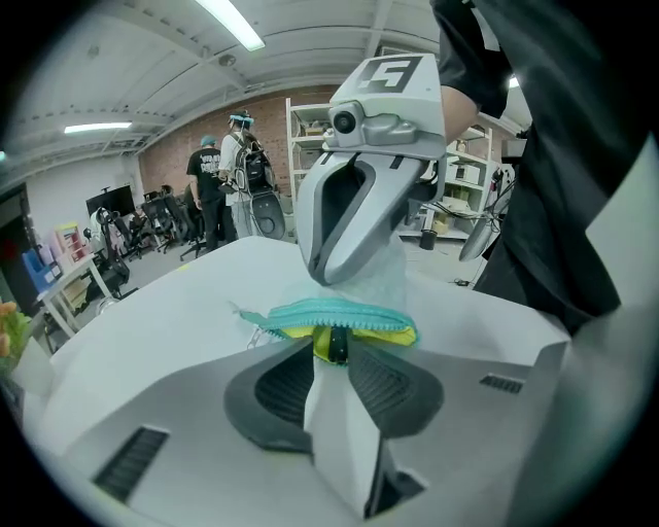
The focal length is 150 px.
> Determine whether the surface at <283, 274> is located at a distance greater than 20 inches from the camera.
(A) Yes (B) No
B
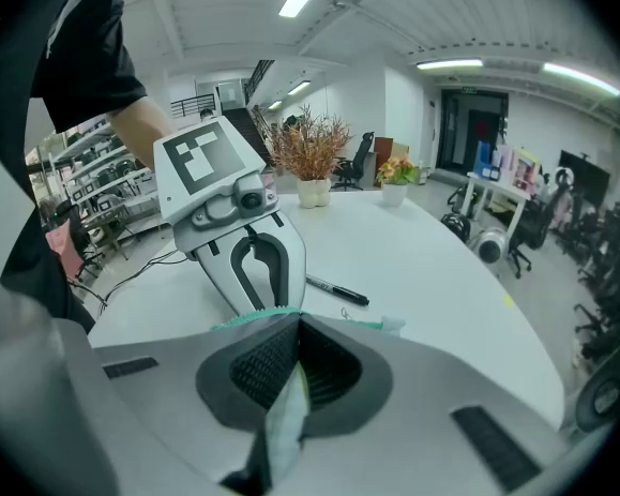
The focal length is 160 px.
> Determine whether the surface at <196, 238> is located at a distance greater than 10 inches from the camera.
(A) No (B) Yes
A
